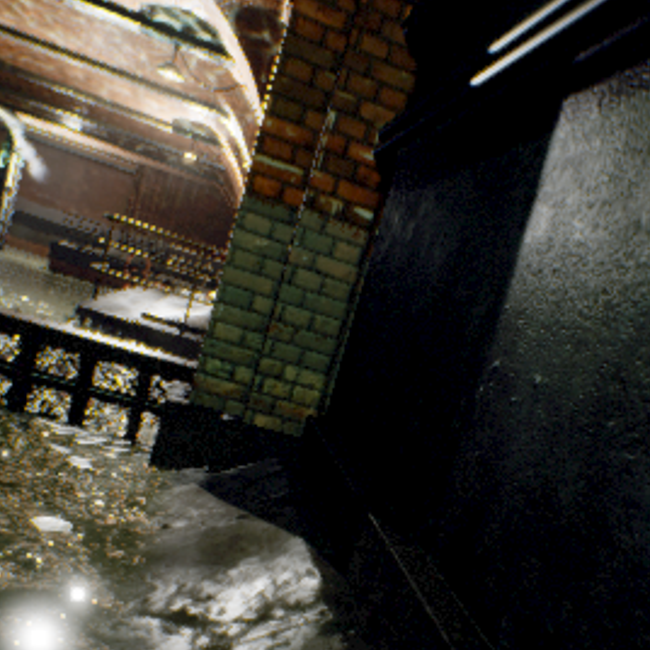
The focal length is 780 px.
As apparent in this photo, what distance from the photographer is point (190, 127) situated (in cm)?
2341

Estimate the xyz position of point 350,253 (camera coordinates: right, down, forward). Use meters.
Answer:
(0.14, -0.32, 4.02)

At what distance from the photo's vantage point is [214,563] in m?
2.65

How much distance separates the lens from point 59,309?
117 ft

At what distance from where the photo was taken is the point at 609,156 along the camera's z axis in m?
1.71

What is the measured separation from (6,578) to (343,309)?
2.10 meters

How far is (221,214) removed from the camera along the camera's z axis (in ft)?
127

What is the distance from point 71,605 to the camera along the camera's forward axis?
2.35 m

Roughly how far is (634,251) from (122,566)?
205 cm

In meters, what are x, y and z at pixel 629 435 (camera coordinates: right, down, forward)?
(0.52, 0.19, 1.28)

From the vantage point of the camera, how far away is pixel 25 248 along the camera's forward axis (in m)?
45.1

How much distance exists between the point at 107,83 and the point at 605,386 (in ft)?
73.8

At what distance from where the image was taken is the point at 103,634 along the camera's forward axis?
7.14 ft

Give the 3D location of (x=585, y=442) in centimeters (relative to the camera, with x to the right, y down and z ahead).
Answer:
(49, 22, 141)

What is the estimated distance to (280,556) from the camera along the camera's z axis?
2.57m

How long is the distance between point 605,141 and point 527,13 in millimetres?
1011

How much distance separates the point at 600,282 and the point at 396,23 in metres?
2.76

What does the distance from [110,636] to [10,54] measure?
894 inches
